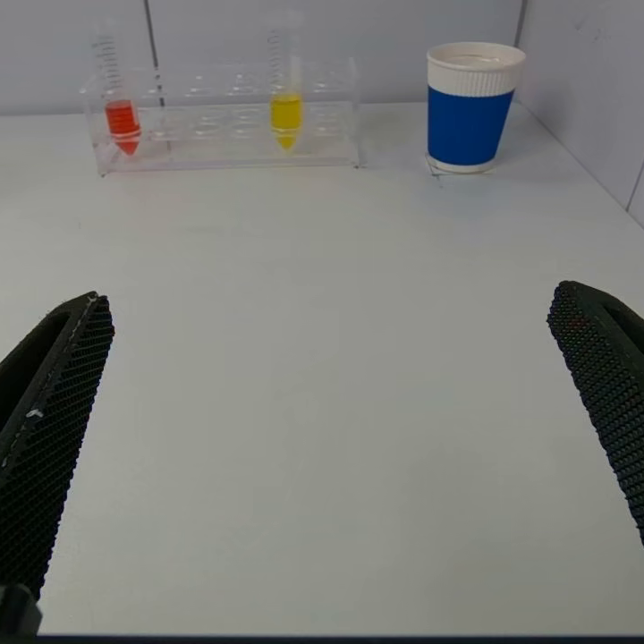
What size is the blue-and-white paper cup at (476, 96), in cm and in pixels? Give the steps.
Physical span ≈ 10.7 cm
Endpoints: (476, 42), (476, 172)
Apparent span = 172 - 42 = 130 px
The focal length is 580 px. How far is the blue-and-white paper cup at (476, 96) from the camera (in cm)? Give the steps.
Depth = focal length · physical span / apparent span = 580 · 10.7 / 130 = 47.7 cm
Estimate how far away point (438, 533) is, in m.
0.235
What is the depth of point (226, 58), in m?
0.641
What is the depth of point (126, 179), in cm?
51.6
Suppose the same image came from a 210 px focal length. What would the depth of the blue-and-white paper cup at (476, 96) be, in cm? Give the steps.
Depth = focal length · physical span / apparent span = 210 · 10.7 / 130 = 17.3 cm
